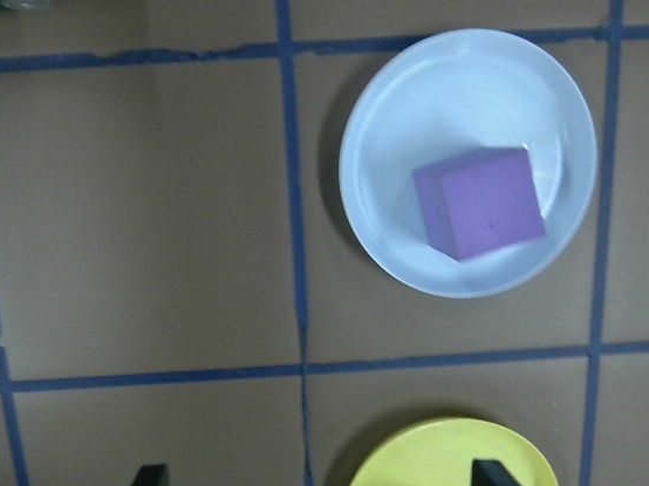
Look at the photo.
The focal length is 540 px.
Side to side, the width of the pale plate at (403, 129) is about 18.9 centimeters.
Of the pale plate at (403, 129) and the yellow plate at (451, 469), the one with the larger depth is the yellow plate.
